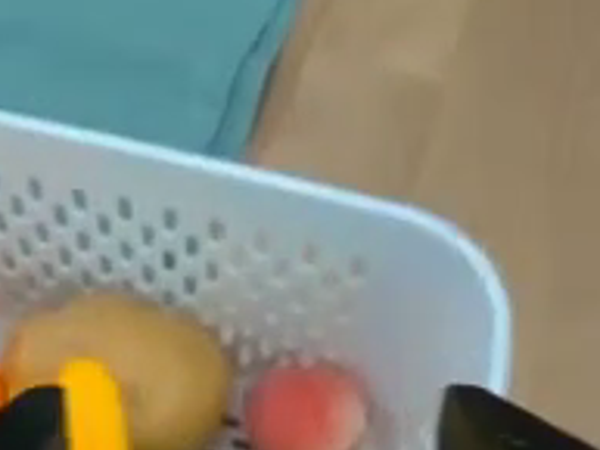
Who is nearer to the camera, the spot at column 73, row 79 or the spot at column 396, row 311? spot at column 396, row 311
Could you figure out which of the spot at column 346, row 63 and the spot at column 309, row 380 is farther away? spot at column 346, row 63
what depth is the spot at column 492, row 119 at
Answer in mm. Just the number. 342
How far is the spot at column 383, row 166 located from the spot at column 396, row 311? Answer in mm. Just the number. 101
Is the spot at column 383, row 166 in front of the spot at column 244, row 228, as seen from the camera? nope
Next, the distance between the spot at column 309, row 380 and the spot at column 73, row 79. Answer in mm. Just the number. 136
